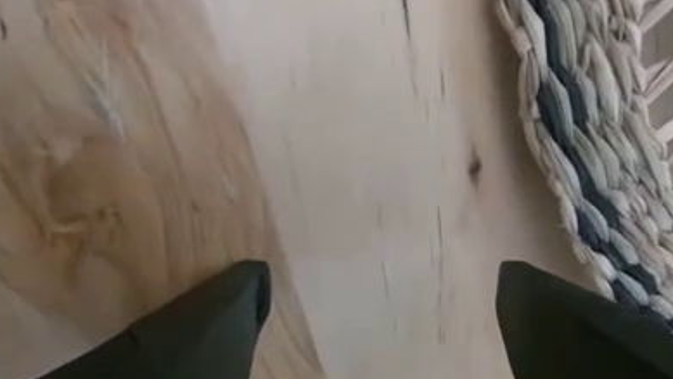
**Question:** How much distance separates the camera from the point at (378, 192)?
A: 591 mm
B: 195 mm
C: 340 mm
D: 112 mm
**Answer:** D: 112 mm

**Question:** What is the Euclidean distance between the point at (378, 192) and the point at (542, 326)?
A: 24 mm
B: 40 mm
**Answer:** B: 40 mm

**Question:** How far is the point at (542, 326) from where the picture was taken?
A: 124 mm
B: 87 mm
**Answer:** B: 87 mm

